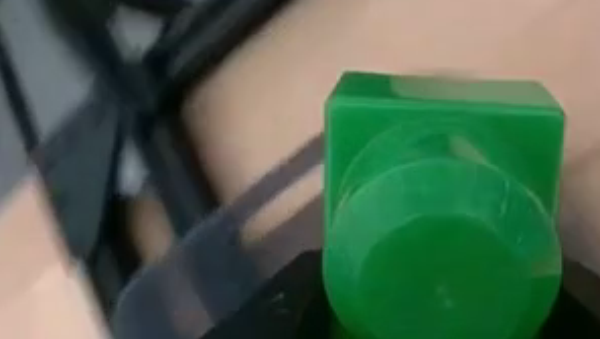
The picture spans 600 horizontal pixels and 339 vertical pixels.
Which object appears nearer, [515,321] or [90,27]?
[515,321]

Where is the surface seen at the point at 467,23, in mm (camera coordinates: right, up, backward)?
(59, 51, -223)

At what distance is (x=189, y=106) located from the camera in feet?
0.967

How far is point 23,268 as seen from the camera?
0.352 metres

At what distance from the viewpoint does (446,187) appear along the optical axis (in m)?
0.069

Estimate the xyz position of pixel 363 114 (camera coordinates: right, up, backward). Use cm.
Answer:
(0.9, 0.7, -8.8)

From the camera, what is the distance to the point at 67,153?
303 millimetres

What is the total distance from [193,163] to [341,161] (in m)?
0.205

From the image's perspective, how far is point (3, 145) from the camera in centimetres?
161.3

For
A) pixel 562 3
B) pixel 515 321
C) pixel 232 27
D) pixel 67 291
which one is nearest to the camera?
pixel 515 321

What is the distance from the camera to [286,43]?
266mm

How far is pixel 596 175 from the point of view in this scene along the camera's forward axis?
19.9 cm

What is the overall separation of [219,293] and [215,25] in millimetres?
111

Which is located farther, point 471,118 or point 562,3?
point 562,3

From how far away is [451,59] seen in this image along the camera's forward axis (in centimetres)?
22.7

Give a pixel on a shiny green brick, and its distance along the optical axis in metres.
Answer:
[442, 258], 0.070 metres

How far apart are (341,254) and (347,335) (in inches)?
0.68

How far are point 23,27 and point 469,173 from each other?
1691 mm
